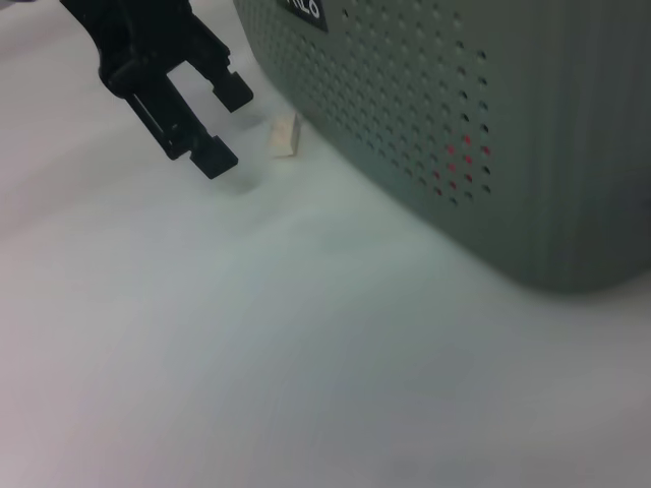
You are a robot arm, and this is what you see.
Input: need width of the small pale block at [286, 126]
Give it in mm.
Output: 18
Input: Camera-to-small pale block at [286, 126] range? Give it in mm.
Output: 394
